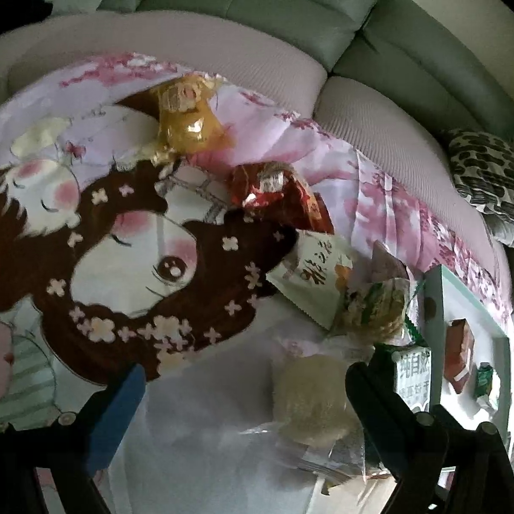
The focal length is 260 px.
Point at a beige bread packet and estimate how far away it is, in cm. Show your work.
Location: (311, 277)
Edge pixels: (291, 251), (345, 292)
Apparent size = sqrt((345 - 291)^2 + (292 - 251)^2) = 68 px
Physical size: about 5.2 cm
Depth = focal length * physical size / apparent size = 260 * 5.2 / 68 = 19.9 cm
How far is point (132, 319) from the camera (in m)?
0.153
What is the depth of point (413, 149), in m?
0.419
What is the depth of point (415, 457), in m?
0.052
